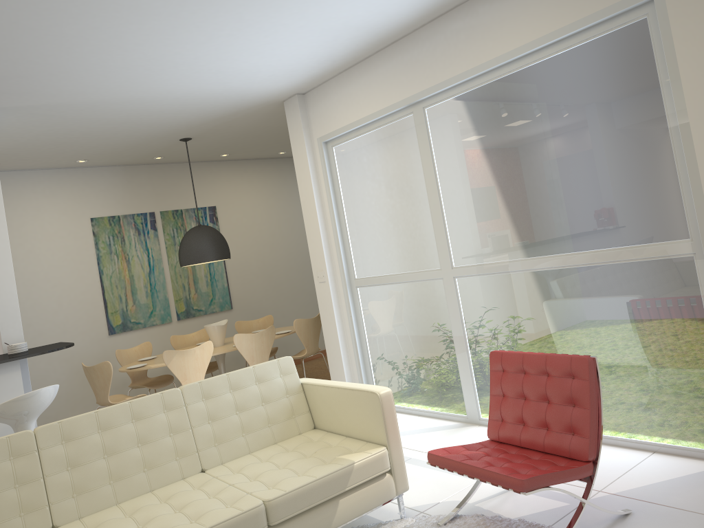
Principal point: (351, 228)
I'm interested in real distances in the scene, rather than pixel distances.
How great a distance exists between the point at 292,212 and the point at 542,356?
6.67 meters

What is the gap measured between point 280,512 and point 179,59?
10.8ft

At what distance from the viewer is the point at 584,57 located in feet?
12.6

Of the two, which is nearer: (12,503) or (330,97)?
(12,503)

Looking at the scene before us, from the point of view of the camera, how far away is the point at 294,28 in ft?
14.4

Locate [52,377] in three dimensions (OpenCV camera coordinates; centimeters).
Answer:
(-356, 178, 723)

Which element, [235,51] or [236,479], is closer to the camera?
[236,479]

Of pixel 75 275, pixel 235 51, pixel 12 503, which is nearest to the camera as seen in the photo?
pixel 12 503

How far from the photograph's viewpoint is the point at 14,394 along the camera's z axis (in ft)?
14.1

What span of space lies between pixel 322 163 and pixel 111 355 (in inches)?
153

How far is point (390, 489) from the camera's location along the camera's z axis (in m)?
3.34

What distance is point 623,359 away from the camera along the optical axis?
3853 mm

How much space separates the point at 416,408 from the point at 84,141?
441cm

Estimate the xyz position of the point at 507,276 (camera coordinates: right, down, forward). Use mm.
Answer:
(1146, 355, 4499)

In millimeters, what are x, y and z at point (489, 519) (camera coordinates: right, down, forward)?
(732, 1547, 3231)

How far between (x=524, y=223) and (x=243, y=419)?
232cm

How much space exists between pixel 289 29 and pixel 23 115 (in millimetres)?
2605

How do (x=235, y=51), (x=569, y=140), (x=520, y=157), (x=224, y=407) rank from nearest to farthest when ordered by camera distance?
1. (x=224, y=407)
2. (x=569, y=140)
3. (x=520, y=157)
4. (x=235, y=51)

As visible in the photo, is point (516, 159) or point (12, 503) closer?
point (12, 503)

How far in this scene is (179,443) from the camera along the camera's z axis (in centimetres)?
345

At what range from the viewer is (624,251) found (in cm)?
376

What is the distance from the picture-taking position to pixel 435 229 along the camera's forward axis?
5.00 m

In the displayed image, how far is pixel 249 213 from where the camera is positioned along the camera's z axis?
9128 millimetres
